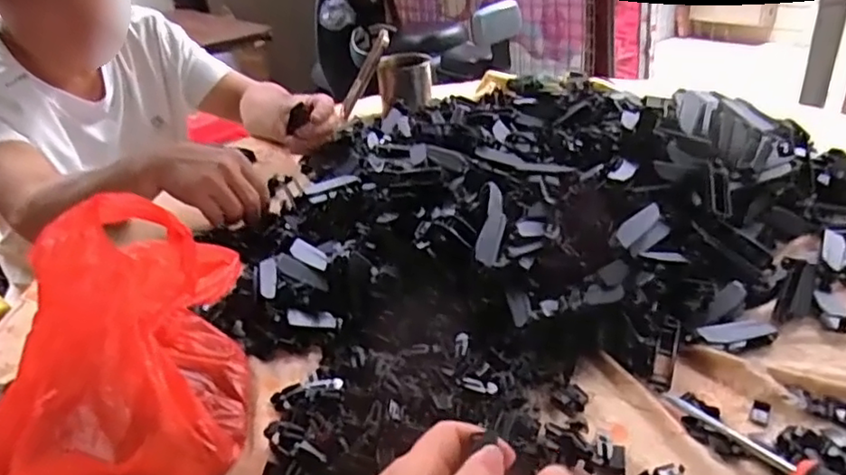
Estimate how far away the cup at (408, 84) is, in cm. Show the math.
Opposite edges: (385, 55), (385, 115)
Real span ≈ 10.2 cm
Span in pixels = 115 − 55 = 60 px
Focal length ≈ 610 px
Distance from the camera = focal length × real span / span in pixels = 610 × 10.2 / 60 = 103.7 cm
